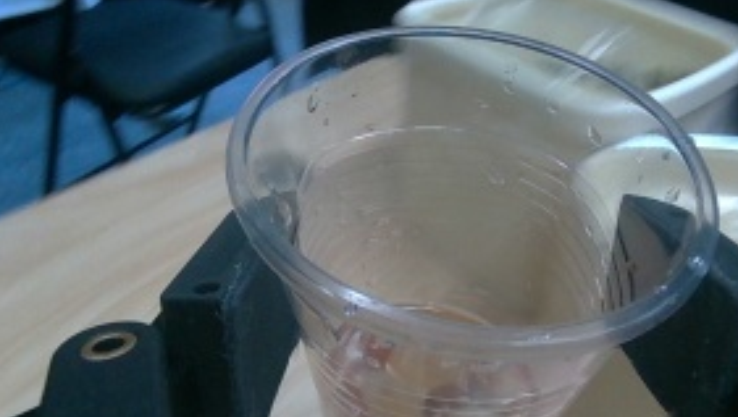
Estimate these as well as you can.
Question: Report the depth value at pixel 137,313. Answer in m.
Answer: 0.33m

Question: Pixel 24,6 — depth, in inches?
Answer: 68in

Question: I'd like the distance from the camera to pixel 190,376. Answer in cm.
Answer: 8cm

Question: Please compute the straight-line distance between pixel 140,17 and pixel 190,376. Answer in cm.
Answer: 122cm

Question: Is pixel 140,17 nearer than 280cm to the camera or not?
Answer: Yes

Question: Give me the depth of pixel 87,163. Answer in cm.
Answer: 146cm

